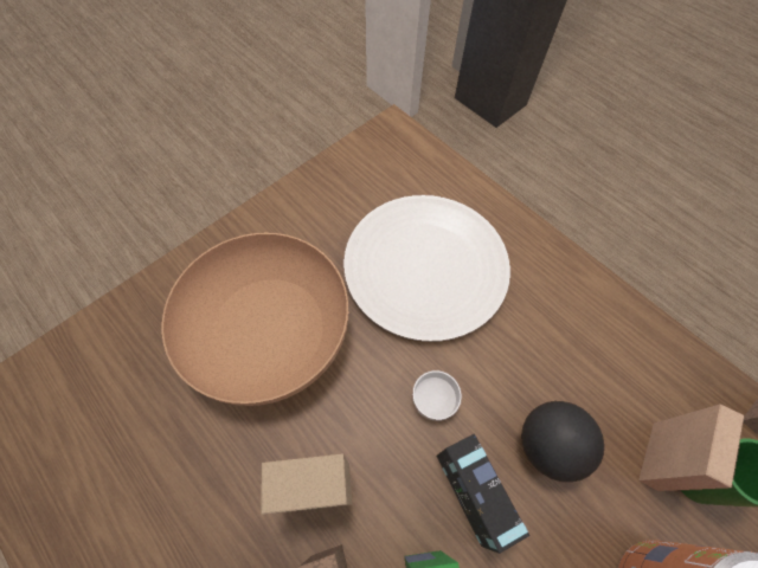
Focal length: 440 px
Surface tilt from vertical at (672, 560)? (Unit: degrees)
0 deg.
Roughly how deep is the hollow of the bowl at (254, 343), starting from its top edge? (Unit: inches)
2 in.
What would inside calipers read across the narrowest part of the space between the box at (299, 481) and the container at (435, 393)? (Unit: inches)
3 in.
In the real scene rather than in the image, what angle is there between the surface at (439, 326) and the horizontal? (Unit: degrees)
20 deg.
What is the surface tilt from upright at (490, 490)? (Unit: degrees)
90 deg.
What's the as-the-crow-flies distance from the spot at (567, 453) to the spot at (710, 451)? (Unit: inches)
4 in.
